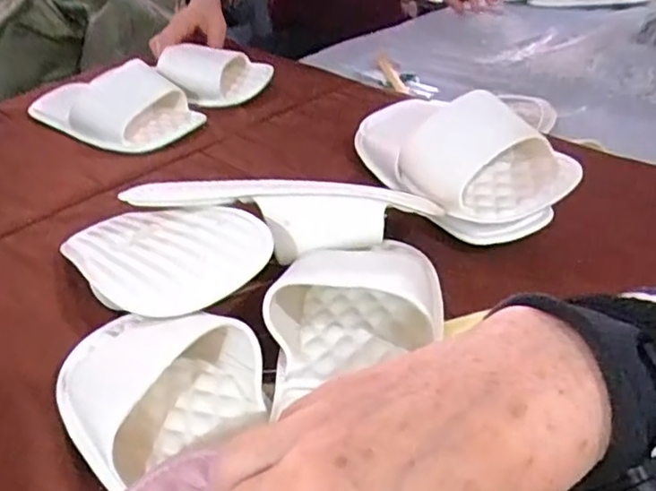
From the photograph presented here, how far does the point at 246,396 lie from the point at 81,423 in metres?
0.09

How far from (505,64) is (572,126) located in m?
0.30

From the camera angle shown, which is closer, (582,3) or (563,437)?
(563,437)

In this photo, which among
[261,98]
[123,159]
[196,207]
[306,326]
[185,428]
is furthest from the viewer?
[261,98]

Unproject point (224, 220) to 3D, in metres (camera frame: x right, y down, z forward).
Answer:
(-0.069, -0.016, 0.419)

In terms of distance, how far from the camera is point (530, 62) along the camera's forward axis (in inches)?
41.12

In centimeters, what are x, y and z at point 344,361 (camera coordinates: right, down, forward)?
(1.0, 6.7, 36.5)

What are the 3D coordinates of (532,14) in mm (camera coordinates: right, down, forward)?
(430, -485, 1327)

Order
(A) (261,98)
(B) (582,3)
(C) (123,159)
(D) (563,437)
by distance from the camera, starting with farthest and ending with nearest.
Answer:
(B) (582,3) → (A) (261,98) → (C) (123,159) → (D) (563,437)

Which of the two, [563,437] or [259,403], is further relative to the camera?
[259,403]

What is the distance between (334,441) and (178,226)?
29.0 cm

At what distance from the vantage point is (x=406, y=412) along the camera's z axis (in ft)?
0.61

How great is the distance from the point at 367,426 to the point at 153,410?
204mm

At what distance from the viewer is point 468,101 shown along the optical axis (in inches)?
20.18

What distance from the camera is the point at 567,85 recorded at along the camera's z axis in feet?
3.21

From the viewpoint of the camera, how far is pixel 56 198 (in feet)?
2.00

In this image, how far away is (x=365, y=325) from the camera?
38.8 centimetres

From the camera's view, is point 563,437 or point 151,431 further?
point 151,431

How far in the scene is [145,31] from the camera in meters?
1.89

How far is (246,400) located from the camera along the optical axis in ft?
1.16

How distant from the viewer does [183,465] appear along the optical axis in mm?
289

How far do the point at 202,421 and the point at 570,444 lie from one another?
221 mm

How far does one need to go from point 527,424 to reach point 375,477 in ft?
0.15
